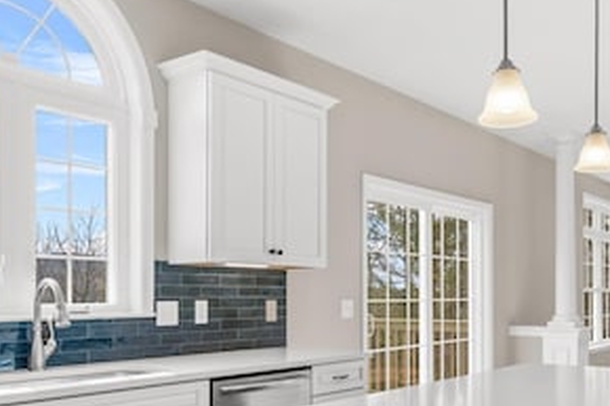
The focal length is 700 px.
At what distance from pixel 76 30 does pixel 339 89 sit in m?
1.73

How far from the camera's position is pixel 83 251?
3.38m

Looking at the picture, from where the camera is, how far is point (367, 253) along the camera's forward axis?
4.83 m

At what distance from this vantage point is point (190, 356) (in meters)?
3.58

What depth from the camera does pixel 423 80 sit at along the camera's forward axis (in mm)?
4923

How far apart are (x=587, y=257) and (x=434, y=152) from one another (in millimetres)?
3933

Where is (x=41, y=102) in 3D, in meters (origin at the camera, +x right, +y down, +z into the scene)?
(-1.10, -0.41, 3.29)

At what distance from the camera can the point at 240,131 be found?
3.61m

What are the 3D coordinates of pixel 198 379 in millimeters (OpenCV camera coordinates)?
(-428, 728, 2903)

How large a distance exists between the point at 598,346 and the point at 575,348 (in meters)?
2.79

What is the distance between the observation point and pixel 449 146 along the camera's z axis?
570 cm

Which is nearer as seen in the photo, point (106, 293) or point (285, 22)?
point (106, 293)

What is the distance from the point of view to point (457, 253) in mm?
5816

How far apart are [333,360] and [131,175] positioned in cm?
132

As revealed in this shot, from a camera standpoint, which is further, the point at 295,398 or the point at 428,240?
the point at 428,240

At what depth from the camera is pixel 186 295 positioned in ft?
12.0

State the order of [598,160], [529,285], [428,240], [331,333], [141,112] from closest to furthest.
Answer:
[598,160] → [141,112] → [331,333] → [428,240] → [529,285]

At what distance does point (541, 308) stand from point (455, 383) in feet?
15.3

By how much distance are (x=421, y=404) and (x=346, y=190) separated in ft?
8.98

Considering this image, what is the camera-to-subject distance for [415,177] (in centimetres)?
529

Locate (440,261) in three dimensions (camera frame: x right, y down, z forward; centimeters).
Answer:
(110, 47, 558)

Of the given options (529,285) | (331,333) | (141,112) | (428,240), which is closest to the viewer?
(141,112)
